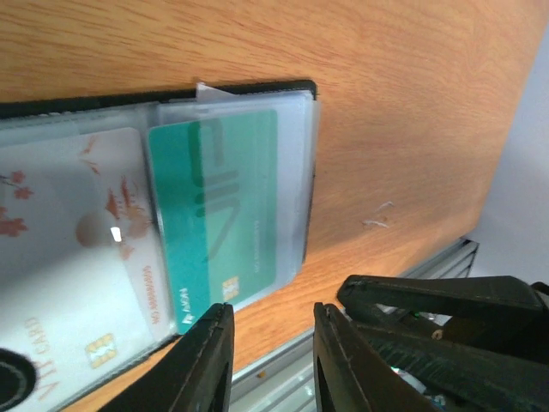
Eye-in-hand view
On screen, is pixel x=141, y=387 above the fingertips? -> No.
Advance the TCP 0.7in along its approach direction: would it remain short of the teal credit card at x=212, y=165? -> Yes.
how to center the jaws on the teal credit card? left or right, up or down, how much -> Left 0.9in, then up 1.3in.
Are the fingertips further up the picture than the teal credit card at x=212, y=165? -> No.
